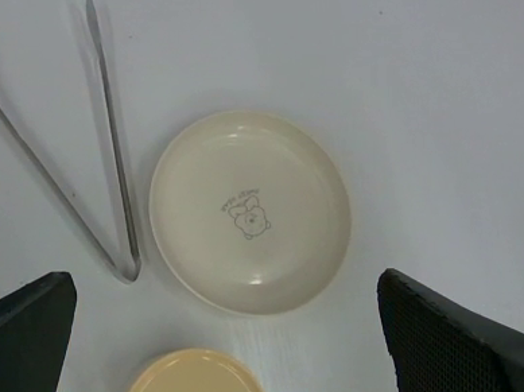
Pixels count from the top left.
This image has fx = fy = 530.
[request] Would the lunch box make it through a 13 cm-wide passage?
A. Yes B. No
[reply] B
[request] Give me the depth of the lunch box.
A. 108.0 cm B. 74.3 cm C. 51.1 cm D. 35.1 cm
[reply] C
